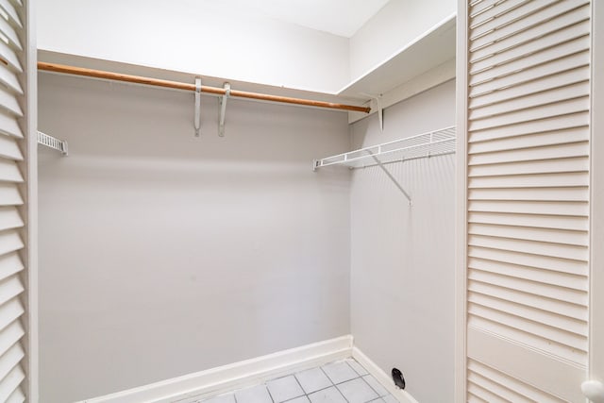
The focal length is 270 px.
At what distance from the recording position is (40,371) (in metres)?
1.48

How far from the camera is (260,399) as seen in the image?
169cm

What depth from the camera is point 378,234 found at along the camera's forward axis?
1.83m

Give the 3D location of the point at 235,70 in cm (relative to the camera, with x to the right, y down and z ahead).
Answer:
(-44, -86, 177)

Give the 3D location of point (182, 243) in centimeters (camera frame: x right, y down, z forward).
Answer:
(-76, 27, 171)

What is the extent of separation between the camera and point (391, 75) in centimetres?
147

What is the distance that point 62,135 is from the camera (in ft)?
4.83

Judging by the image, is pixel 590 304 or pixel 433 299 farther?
pixel 433 299

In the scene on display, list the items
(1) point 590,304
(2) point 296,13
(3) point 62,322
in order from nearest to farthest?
1. (1) point 590,304
2. (3) point 62,322
3. (2) point 296,13

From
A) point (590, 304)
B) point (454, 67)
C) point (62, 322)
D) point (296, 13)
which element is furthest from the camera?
point (296, 13)

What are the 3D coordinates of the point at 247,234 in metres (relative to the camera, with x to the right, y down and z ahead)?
(-0.38, 0.23, 1.87)

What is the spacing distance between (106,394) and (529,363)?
206cm

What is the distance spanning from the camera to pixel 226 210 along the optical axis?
1811mm

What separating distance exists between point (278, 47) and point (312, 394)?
7.60ft

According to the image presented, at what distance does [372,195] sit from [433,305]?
771 mm

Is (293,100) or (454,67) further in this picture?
(293,100)

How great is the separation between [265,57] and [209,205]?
1.07 metres

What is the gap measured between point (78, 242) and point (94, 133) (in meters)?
0.62

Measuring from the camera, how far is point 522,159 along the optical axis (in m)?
0.64

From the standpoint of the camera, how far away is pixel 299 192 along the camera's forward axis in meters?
2.00

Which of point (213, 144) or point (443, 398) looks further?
point (213, 144)

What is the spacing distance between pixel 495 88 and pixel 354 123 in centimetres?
144

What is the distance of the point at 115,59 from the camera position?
1364 mm
